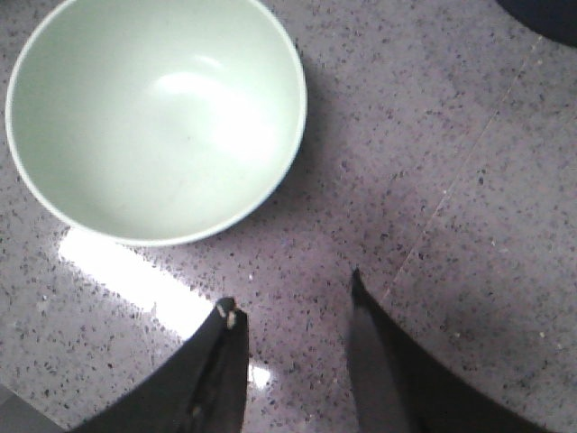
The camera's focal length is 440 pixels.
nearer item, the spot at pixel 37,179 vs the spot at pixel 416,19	the spot at pixel 37,179
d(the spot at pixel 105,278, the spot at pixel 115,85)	4 in
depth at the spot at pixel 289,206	10 in
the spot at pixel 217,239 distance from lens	10 in
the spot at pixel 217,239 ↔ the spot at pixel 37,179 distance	4 in
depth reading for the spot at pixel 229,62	9 in
